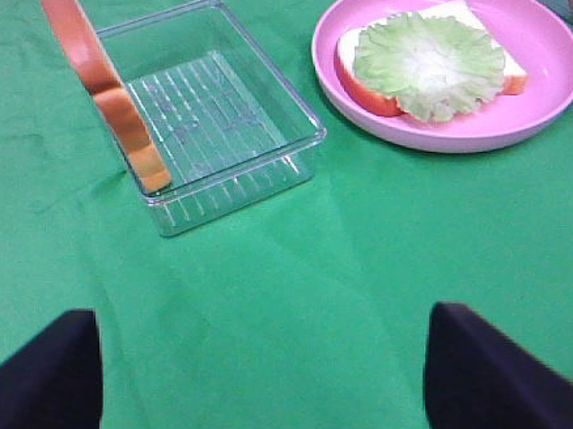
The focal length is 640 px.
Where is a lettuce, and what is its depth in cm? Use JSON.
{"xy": [441, 66], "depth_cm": 50.7}
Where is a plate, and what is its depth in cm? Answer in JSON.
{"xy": [531, 33], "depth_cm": 54.9}
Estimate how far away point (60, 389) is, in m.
0.10
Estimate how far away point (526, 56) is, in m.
0.54
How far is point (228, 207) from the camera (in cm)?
45.2
